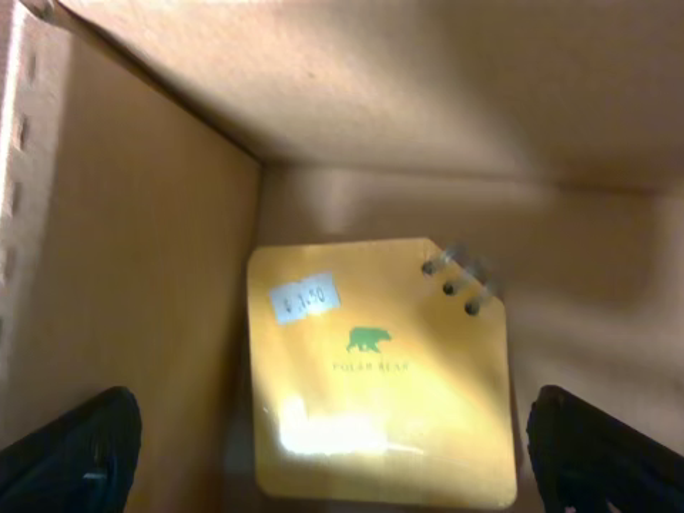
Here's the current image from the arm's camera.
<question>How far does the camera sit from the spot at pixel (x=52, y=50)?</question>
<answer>7.5 cm.</answer>
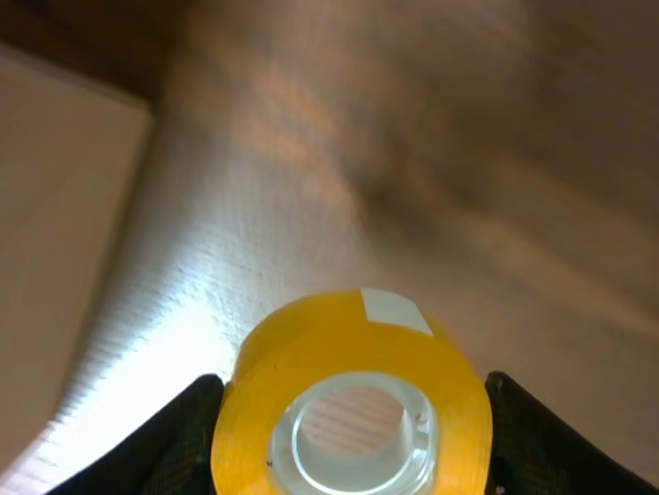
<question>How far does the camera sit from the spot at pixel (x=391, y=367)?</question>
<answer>7.9 cm.</answer>
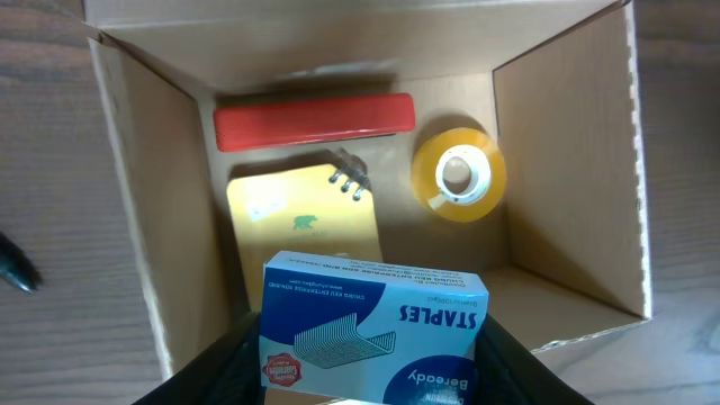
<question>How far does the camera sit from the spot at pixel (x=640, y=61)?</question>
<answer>25.6 cm.</answer>
